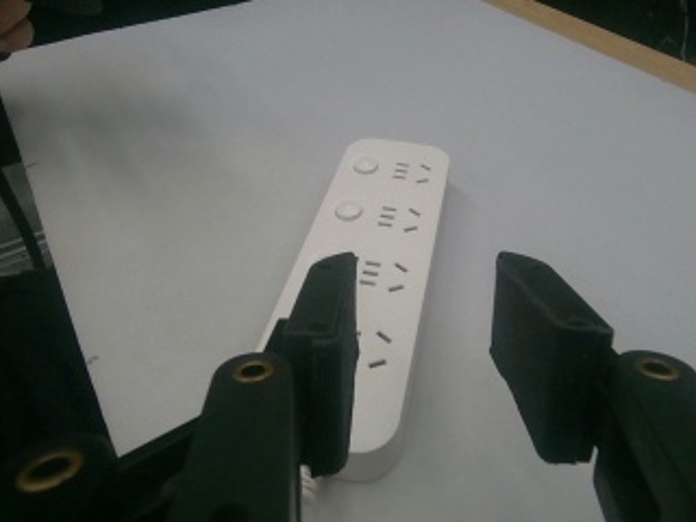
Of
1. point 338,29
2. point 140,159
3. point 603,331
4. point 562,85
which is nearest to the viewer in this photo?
point 603,331

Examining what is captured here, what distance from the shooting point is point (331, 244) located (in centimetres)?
25.0

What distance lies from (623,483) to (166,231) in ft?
0.954

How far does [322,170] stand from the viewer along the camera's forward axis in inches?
13.56

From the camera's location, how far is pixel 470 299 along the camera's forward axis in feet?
0.858

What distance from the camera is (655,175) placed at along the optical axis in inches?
13.07

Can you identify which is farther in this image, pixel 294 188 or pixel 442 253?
pixel 294 188

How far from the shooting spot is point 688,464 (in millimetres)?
49

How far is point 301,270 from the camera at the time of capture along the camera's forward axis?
0.783 feet

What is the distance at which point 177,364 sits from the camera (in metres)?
0.241

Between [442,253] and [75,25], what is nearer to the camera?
[442,253]

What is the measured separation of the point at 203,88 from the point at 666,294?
394 mm

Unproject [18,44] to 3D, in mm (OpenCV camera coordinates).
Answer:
(-218, -144, 325)

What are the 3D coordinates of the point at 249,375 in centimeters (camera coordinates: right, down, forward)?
(-1.5, 1.7, 7.1)

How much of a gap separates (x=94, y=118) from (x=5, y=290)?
6.00 inches

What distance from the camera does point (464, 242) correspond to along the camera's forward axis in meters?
0.291

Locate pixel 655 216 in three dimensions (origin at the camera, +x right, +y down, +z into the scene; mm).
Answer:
(206, -30, 303)

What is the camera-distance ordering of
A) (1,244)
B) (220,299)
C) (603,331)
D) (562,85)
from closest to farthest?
1. (603,331)
2. (220,299)
3. (562,85)
4. (1,244)

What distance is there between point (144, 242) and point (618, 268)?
0.289 meters

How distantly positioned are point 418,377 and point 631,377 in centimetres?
17.1

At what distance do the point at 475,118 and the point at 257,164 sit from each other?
0.595 feet

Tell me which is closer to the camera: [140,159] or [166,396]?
[166,396]

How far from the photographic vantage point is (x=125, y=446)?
213 millimetres
